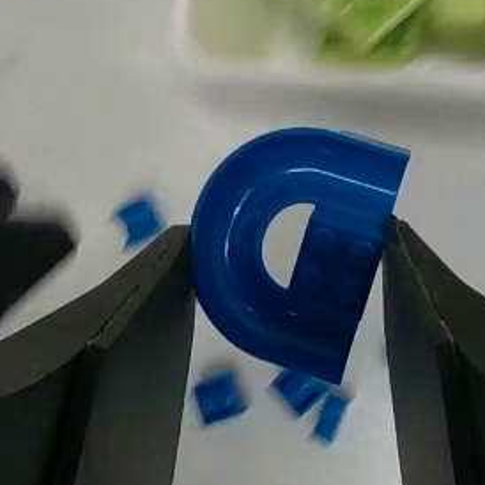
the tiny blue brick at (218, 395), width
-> 1.6 centimeters.
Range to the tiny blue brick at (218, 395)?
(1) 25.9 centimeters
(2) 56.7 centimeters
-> (1)
